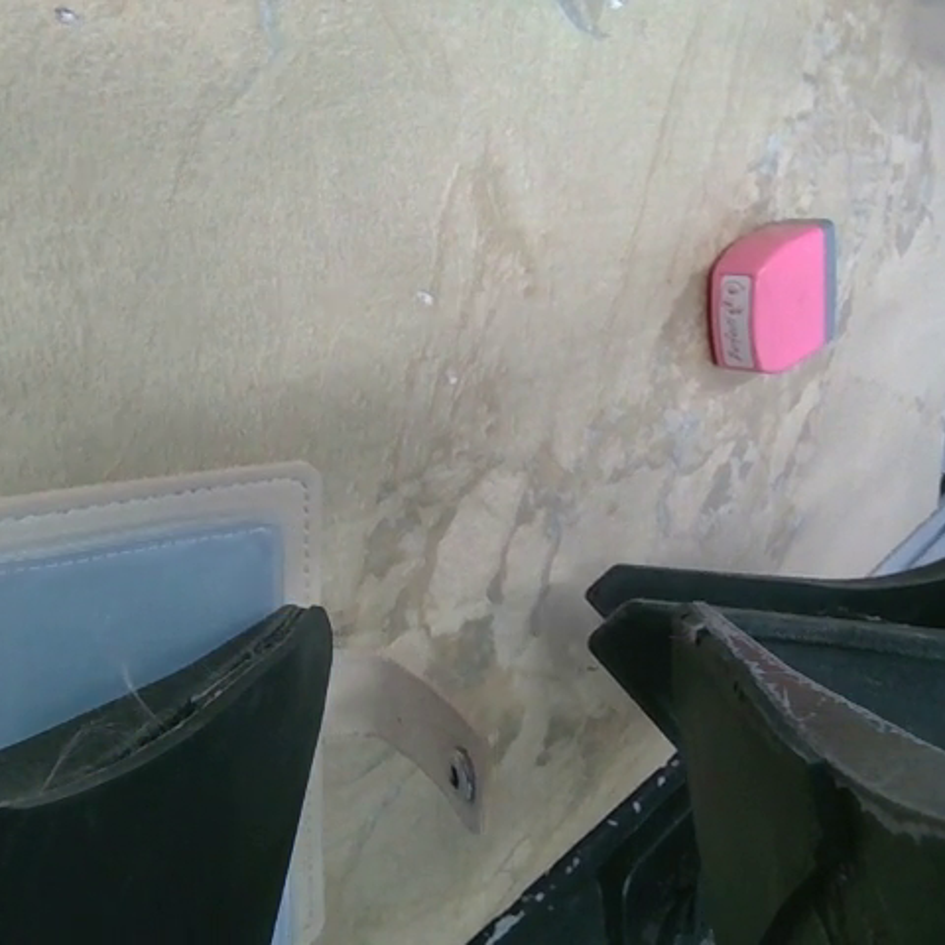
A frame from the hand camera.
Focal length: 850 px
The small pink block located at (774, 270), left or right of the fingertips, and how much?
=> It comes to 80 millimeters to the right.
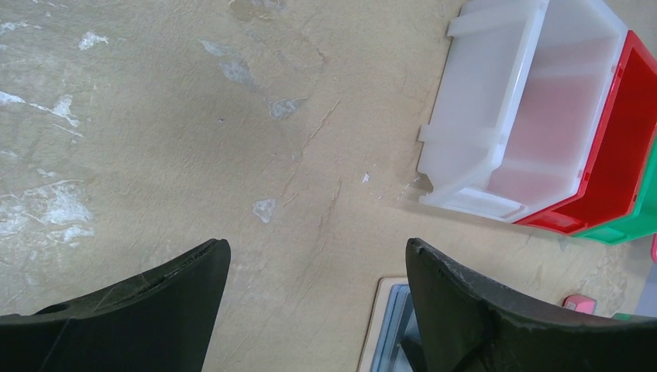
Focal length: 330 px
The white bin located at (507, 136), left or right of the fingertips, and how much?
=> It comes to 123 millimeters to the right.
